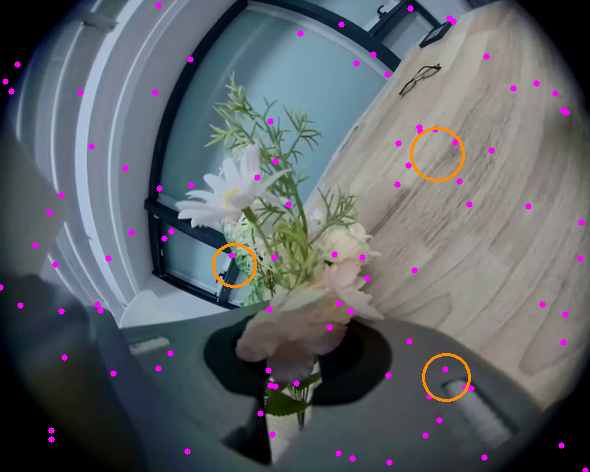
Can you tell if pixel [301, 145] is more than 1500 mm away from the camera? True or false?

False

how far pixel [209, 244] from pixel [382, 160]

1179 mm

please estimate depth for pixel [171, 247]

1103 mm

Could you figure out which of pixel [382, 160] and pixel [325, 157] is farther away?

Pixel [325, 157]

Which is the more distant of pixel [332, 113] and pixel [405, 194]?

Pixel [332, 113]

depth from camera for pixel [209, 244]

1005 mm

